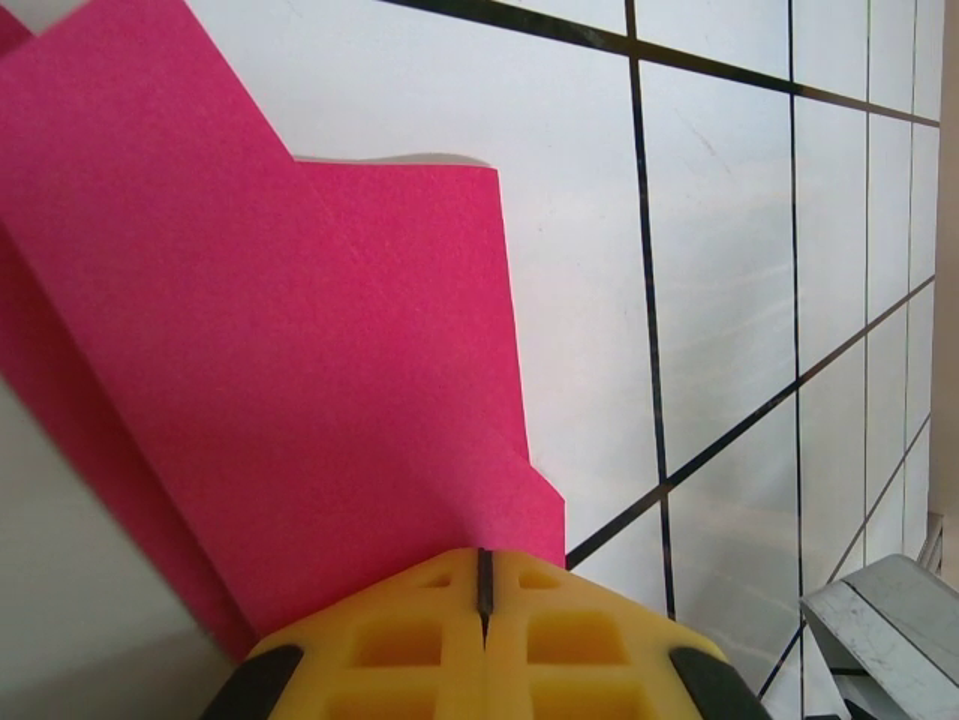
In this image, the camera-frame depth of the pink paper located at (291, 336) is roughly 6.9 cm.
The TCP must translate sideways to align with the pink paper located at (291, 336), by 2.3 cm to the left.
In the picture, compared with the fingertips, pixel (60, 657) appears lower.
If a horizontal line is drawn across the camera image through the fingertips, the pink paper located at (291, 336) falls above it.
